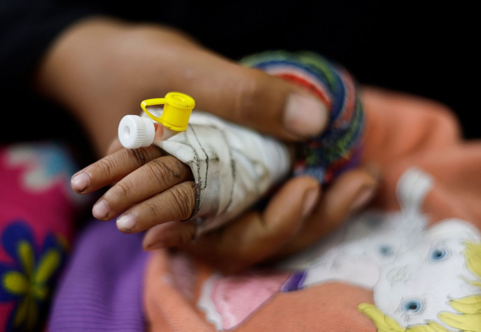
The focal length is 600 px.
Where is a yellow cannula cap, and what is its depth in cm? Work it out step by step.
Pixel: (172, 110)
Edge pixels: (140, 106), (191, 112)
Span in the image = √((191 − 140)² + (112 − 106)²) = 51 px
Physical span ≈ 1.6 cm
Distance from the camera = focal length × physical span / span in the image = 600 × 1.6 / 51 = 18.8 cm
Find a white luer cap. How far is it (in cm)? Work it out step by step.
Pixel: (136, 132)
Edge pixels: (118, 131), (155, 132)
Span in the image = √((155 − 118)² + (132 − 131)²) = 37 px
Physical span ≈ 1.1 cm
Distance from the camera = focal length × physical span / span in the image = 600 × 1.1 / 37 = 17.8 cm
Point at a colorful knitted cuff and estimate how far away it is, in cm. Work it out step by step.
Pixel: (337, 104)
Edge pixels: (295, 53), (347, 169)
Span in the image = √((347 − 295)² + (169 − 53)²) = 127 px
Physical span ≈ 5.3 cm
Distance from the camera = focal length × physical span / span in the image = 600 × 5.3 / 127 = 25.0 cm
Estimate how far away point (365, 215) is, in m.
0.27
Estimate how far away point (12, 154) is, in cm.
28.7
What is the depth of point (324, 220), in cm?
23.8
